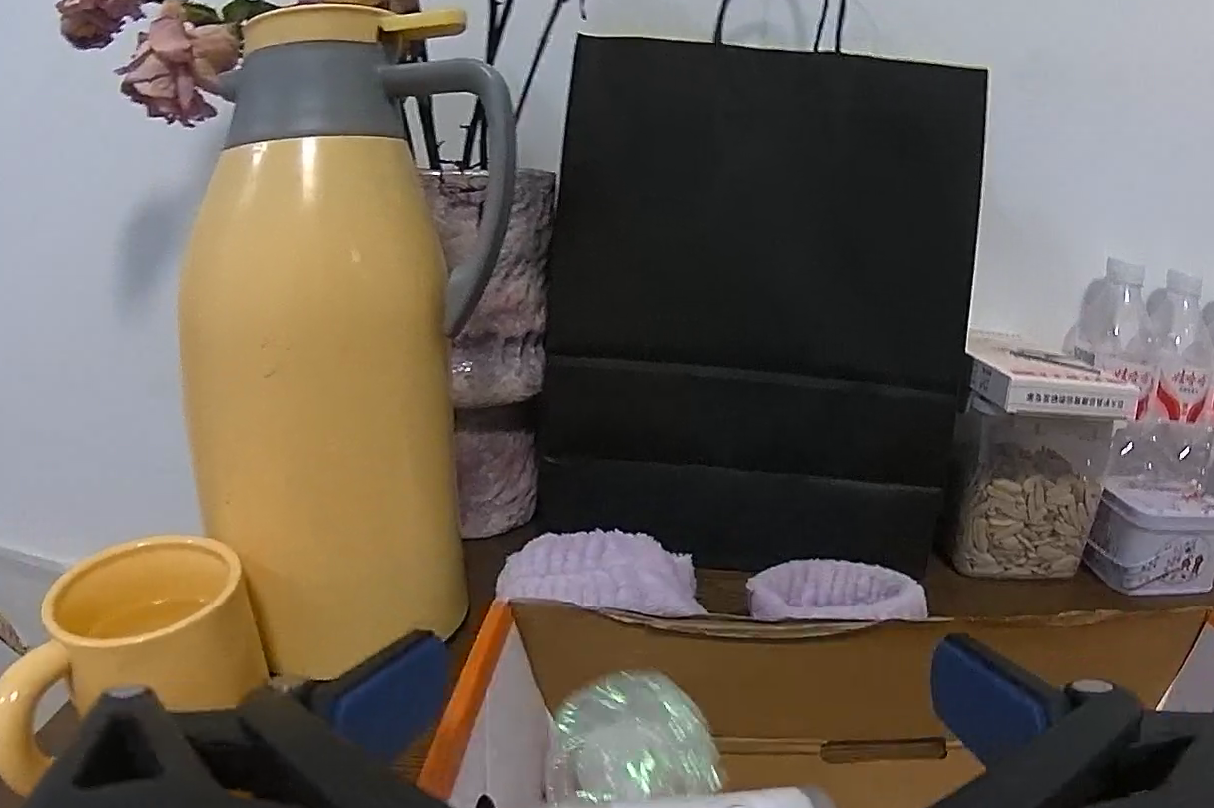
Input: Would the black paper bag make it through a 20 cm-wide passage?
Output: No
Input: What distance is there between the yellow thermos jug at (321, 303) and the black paper bag at (766, 231)?
Output: 24.7 cm
Input: Which has the larger depth value, the yellow thermos jug or the black paper bag?
Output: The black paper bag
